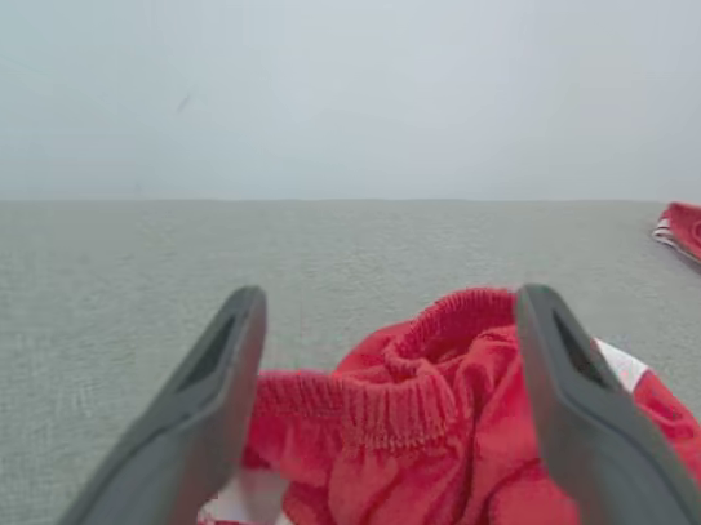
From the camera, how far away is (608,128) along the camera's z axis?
2.495 ft

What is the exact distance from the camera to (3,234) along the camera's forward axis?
303 mm

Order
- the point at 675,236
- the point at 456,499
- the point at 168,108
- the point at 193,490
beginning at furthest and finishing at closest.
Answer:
the point at 168,108 → the point at 675,236 → the point at 456,499 → the point at 193,490

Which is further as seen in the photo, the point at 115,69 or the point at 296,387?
the point at 115,69

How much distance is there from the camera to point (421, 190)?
0.71 m

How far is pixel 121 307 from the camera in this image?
27.0 centimetres

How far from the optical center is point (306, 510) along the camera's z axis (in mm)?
165

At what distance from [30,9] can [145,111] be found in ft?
0.37

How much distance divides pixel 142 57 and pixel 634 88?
562 millimetres

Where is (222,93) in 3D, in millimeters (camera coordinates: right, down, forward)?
(-113, -149, 555)

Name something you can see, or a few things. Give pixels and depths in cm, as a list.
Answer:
- garment (409, 470): 15.4 cm

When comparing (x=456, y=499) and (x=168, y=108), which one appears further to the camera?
(x=168, y=108)

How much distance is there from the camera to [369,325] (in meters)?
0.29

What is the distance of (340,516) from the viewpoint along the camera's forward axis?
15.8cm

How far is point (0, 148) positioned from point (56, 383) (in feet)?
1.19

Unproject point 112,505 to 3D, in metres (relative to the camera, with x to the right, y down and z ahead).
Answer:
(-0.025, 0.026, 0.068)

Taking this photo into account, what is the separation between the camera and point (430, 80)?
63.0 centimetres

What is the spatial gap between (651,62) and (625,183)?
163 millimetres
